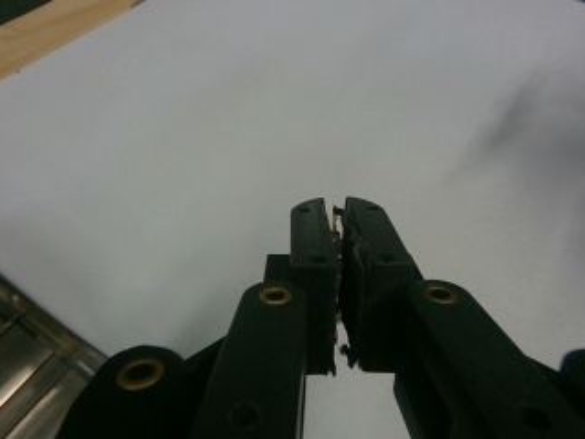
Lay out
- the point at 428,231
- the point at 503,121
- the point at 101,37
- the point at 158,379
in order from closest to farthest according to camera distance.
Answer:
the point at 158,379, the point at 428,231, the point at 503,121, the point at 101,37

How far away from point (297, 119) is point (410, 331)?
0.782ft

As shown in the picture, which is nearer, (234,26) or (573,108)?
(573,108)

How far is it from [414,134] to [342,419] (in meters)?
0.196

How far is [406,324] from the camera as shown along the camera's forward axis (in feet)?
0.232

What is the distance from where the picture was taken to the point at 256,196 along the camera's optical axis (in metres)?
0.250

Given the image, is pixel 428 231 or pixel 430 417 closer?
pixel 430 417

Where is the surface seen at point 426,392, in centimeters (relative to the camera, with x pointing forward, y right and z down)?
(6.4, 2.2, 2.8)

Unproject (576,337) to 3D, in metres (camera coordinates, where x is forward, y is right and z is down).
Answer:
(0.209, 0.152, 0.063)

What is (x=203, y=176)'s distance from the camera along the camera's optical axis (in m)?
0.257

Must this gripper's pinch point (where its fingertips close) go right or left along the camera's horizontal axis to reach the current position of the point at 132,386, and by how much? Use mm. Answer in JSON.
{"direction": "left", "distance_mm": 33}

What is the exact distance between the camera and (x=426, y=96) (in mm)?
308

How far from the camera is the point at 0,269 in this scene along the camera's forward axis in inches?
8.46

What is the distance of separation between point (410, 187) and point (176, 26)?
245 millimetres

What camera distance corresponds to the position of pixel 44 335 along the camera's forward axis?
0.151 metres

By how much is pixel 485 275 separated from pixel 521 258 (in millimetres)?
27

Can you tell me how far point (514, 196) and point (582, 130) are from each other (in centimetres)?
9.6

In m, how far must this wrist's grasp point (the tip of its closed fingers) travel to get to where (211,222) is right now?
0.138

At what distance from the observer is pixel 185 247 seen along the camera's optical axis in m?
0.228

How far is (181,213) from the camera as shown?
0.789ft

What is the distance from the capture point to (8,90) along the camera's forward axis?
0.290 metres

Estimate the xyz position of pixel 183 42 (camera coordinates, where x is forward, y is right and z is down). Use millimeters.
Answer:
(331, -91, -147)

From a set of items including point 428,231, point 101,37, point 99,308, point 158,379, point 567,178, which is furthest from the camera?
point 101,37

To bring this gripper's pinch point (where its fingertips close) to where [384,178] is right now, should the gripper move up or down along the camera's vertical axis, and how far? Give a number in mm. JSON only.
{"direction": "up", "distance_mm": 35}

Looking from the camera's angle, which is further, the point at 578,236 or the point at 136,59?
the point at 136,59

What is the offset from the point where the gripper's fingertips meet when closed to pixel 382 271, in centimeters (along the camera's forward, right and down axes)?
(-4.0, 0.6, 0.2)

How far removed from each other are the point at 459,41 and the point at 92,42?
31.4cm
